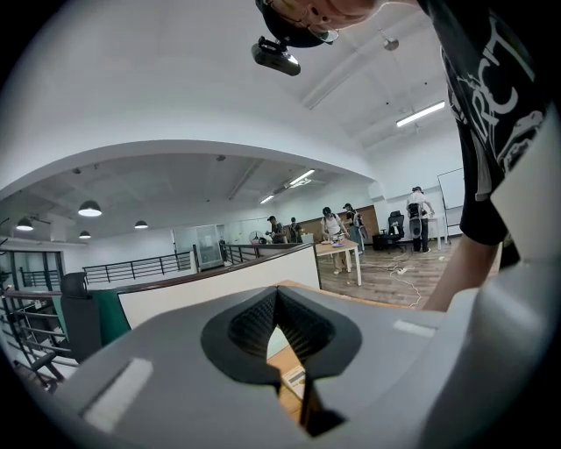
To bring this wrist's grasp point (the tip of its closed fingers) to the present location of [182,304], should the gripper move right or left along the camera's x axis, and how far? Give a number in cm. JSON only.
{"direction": "left", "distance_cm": 72.1}

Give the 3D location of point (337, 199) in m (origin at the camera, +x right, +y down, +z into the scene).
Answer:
(2.144, -0.954, 4.838)

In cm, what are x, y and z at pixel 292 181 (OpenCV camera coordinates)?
(39.5, -153.2, 465.2)

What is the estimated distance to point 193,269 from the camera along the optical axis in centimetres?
411.5

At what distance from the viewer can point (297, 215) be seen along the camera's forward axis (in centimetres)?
604.2

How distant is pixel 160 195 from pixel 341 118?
6.28 meters

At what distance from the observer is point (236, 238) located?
5.70 metres

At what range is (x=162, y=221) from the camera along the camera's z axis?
4216 millimetres

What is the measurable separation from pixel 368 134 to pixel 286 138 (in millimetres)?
3319

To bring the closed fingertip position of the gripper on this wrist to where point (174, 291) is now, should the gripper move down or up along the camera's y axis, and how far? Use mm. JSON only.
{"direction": "down", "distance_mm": 422}

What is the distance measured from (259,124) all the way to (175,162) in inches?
108.00

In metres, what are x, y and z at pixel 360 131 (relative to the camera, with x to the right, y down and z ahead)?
(2.239, -2.637, 2.956)

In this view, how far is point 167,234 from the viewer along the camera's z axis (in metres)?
4.80

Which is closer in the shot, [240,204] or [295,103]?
[295,103]

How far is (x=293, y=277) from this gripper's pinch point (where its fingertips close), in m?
1.27

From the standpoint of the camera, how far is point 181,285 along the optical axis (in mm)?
756

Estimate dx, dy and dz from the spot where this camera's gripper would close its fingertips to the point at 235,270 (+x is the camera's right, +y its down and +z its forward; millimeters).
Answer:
(-372, 314, 873)

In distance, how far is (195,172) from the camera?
3.34m

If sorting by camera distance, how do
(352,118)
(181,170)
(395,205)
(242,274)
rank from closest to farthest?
(242,274) → (352,118) → (181,170) → (395,205)

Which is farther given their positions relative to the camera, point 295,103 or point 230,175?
point 230,175

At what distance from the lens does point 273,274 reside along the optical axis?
1169mm

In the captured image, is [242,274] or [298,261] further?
[298,261]

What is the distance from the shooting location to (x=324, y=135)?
2.16 meters

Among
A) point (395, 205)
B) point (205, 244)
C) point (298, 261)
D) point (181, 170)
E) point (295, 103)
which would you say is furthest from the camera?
point (205, 244)

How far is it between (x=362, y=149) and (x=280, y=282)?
4.36m

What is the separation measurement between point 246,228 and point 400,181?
6.12 metres

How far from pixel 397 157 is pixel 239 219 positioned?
6.46 metres
